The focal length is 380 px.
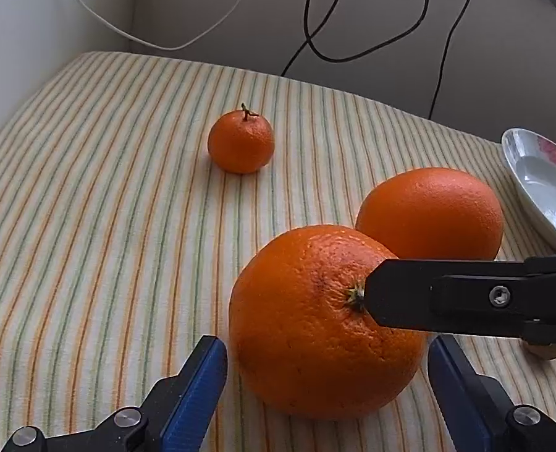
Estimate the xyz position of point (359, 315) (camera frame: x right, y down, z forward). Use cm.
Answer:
(2.4, 2.7, 11.0)

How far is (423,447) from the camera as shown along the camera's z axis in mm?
129

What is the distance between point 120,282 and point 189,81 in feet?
0.588

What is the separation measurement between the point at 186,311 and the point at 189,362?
0.180 feet

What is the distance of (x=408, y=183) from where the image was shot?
164 mm

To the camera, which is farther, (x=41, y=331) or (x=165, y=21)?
(x=165, y=21)

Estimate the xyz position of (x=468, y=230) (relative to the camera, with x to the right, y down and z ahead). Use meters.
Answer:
(0.084, 0.002, 0.154)

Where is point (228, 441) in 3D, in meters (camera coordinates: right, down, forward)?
(-0.020, 0.077, 0.120)

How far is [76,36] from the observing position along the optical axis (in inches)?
10.66

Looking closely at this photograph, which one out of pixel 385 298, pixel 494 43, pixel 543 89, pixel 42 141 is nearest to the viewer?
pixel 385 298

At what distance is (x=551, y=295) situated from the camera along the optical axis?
60mm

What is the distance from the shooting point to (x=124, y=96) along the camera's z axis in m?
0.246

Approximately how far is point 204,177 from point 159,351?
0.341ft

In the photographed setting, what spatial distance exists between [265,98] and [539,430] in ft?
0.880

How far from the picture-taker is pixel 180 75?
276mm

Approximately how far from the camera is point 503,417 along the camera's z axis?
6.7 centimetres

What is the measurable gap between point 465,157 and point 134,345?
0.955 ft

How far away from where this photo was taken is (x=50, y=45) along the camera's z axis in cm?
23.4

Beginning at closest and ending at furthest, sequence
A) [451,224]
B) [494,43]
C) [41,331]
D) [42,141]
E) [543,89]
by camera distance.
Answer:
[41,331]
[451,224]
[42,141]
[494,43]
[543,89]

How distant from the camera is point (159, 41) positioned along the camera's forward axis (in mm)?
417

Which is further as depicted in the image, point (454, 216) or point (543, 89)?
point (543, 89)

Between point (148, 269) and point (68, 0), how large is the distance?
243mm

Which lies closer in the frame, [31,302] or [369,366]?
[369,366]
